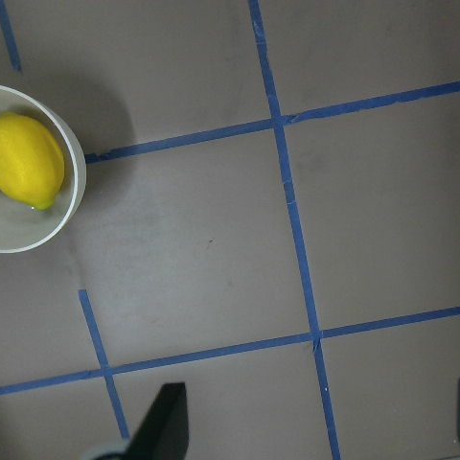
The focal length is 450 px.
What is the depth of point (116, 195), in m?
0.473
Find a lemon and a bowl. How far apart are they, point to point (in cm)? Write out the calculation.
Lemon: at (21, 152), depth: about 40.5 cm
Bowl: at (11, 227), depth: about 45.5 cm
Gap in the image plane: about 7.9 cm
Depth gap = 45.5 - 40.5 = 5.0 cm
Straight-line distance = sqrt(gap in the image plane^2 + depth gap^2) = sqrt(7.9^2 + 5.0^2) = 9.3 cm
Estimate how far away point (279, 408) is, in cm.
52.9
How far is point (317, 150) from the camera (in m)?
0.461
